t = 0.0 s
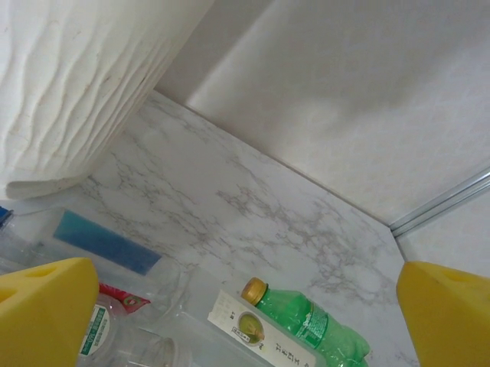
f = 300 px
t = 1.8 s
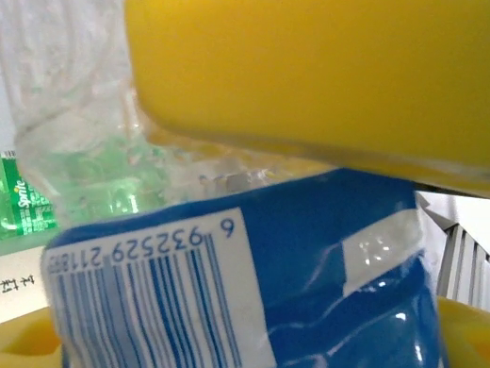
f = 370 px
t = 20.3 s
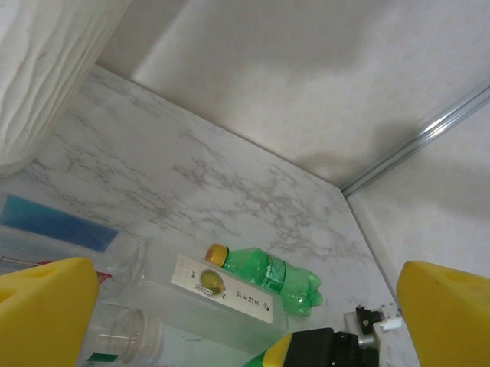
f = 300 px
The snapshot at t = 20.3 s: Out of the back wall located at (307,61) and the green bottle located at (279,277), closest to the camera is the green bottle.
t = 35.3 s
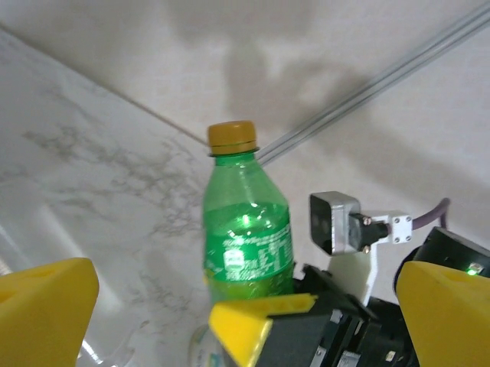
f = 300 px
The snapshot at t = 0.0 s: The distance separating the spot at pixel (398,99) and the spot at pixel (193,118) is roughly 38 centimeters.
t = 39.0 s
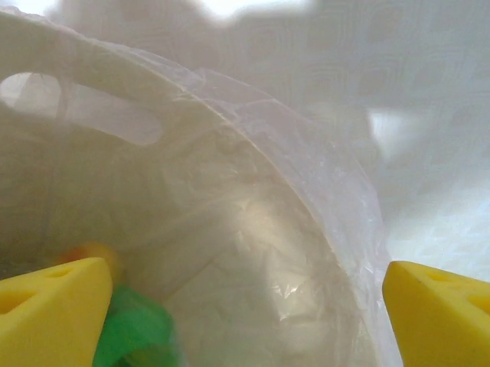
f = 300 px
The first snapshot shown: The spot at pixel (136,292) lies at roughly 28 centimeters from the camera.
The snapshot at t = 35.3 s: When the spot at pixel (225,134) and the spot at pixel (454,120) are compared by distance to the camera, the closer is the spot at pixel (225,134).
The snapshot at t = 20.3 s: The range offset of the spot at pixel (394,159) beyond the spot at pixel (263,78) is 25 centimeters.
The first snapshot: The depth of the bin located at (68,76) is 18 centimeters.
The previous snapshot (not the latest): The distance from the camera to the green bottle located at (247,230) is 18 centimeters.
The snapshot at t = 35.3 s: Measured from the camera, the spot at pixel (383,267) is 65 centimeters away.
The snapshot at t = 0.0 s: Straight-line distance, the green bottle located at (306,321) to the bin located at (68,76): 31 centimeters.
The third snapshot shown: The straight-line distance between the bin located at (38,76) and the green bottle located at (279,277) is 31 centimeters.
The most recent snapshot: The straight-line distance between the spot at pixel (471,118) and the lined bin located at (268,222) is 23 centimeters.
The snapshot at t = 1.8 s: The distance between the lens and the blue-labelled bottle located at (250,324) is 5 centimeters.
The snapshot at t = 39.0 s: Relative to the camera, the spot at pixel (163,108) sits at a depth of 19 centimeters.
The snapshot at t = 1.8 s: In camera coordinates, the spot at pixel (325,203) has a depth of 5 centimeters.
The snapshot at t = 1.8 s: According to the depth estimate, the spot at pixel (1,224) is 22 centimeters from the camera.
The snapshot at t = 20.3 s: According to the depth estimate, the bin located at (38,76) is 20 centimeters from the camera.
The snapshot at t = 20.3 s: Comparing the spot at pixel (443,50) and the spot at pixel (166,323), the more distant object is the spot at pixel (443,50).
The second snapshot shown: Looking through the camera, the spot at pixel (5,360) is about 6 centimeters away.
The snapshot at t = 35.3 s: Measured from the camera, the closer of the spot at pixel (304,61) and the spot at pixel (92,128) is the spot at pixel (92,128).
